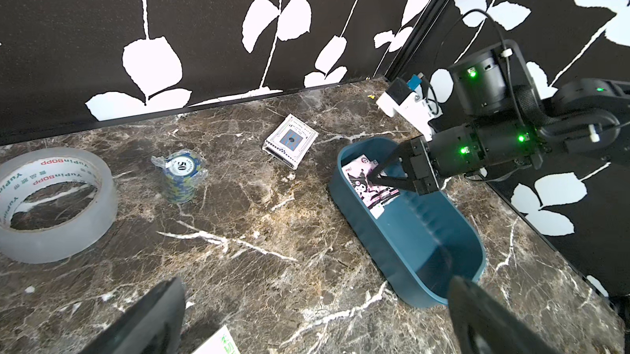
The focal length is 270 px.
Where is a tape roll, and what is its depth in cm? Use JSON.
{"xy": [42, 168], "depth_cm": 27.8}
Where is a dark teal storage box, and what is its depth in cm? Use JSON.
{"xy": [423, 245], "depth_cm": 44.7}
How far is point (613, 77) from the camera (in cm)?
51.9
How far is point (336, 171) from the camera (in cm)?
40.2
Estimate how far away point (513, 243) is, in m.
0.545
